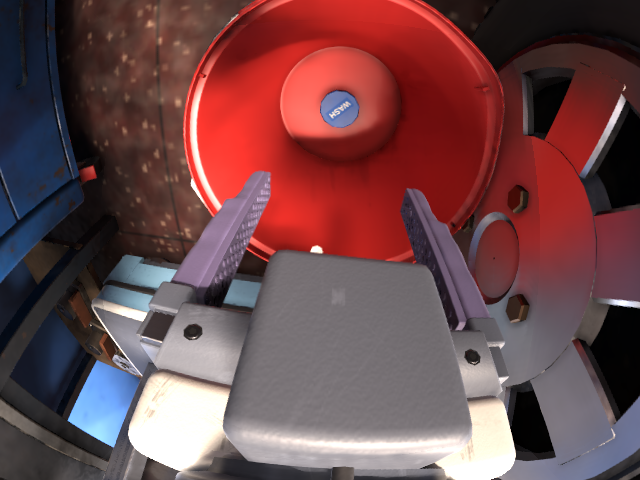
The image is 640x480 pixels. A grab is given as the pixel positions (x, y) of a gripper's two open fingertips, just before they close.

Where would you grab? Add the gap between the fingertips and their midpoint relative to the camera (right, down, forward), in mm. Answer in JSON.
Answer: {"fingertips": [[317, 108], [362, 113]], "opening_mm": 75, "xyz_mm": [32, -213, 428]}

